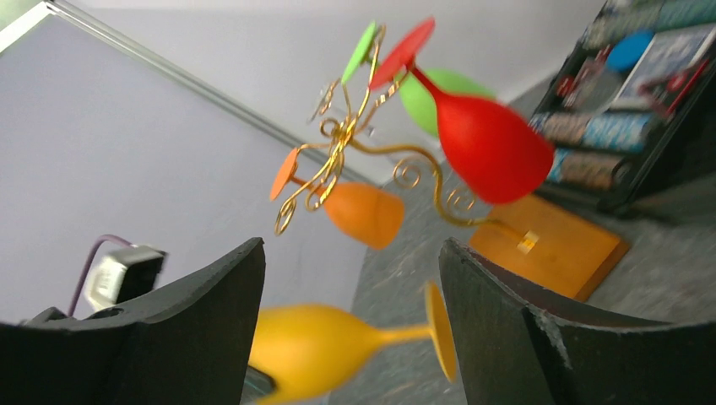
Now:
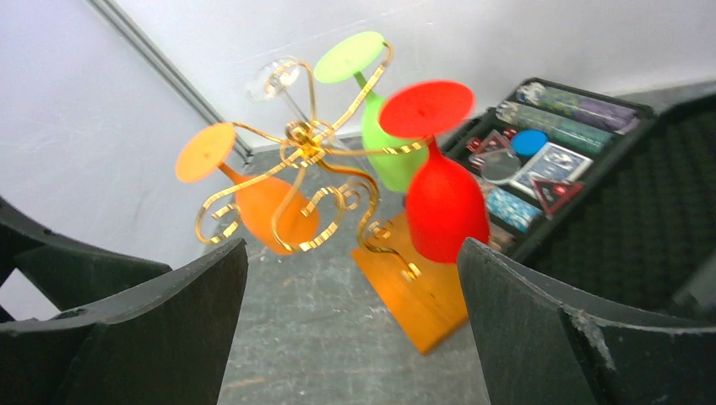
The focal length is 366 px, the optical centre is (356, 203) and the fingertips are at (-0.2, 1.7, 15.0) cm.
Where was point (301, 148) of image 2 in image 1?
[339, 141]
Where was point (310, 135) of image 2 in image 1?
[342, 127]
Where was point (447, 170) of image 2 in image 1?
[462, 105]
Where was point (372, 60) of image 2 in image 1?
[367, 42]
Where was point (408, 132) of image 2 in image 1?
[385, 79]
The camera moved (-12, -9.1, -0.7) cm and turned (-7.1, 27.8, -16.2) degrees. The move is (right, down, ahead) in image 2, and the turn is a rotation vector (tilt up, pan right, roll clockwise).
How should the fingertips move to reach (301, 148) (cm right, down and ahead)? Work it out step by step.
Same point in image 1: (339, 141)
Lens distortion: small
Without the rotation = (339, 141) rotated by (7.1, -27.8, 16.2) degrees = (170, 49)
Parallax in x = 170 − 301 = -131 px
Pixels from centre = 170 − 356 = -186 px
Depth = (focal length × move right − pixels from centre × move ahead) / parallax = (366 × (-12) − (-186) × (-0.7)) / (-131) = (-4392 − 130.2) / (-131) = -4522.2 / (-131) = 34.5 cm
Right of the camera = (x − centre x) × depth / focal length = (301 − 356) × 34.5 / 366 = -5.2 cm
Down from the camera = (y − centre y) × depth / focal length = (148 − 203) × 34.5 / 366 = -5.2 cm
Offset = (right, down, depth) − fingertips = (-5.2, -5.2, 34.5) − (-0.2, 1.7, 15.0) = (-5.0, -6.9, 19.5) cm
Between the fingers? no
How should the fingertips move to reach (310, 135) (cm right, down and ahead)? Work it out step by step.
Same point in image 1: (342, 127)
Lens distortion: small
Without the rotation = (342, 127) rotated by (7.1, -27.8, 16.2) degrees = (178, 34)
Parallax in x = 178 − 310 = -132 px
Pixels from centre = 178 − 356 = -178 px
Depth = (focal length × move right − pixels from centre × move ahead) / parallax = (366 × (-12) − (-178) × (-0.7)) / (-132) = (-4392 − 124.6) / (-132) = -4516.6 / (-132) = 34.2 cm
Right of the camera = (x − centre x) × depth / focal length = (310 − 356) × 34.2 / 366 = -4.3 cm
Down from the camera = (y − centre y) × depth / focal length = (135 − 203) × 34.2 / 366 = -6.4 cm
Offset = (right, down, depth) − fingertips = (-4.3, -6.4, 34.2) − (-0.2, 1.7, 15.0) = (-4.1, -8.1, 19.2) cm
Between the fingers? no
